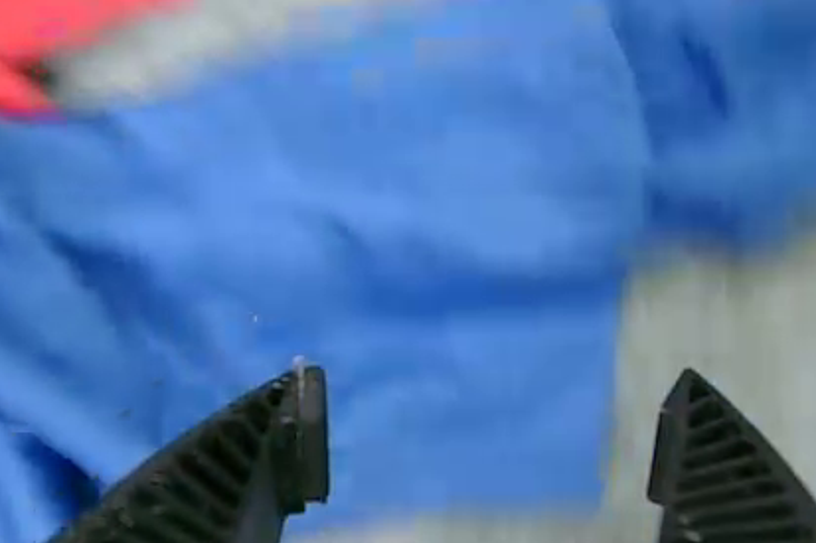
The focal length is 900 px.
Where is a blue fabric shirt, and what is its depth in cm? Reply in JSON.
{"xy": [415, 200], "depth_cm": 25.6}
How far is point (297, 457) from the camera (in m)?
0.121
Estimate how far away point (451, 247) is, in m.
0.258
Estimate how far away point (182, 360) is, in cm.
25.8
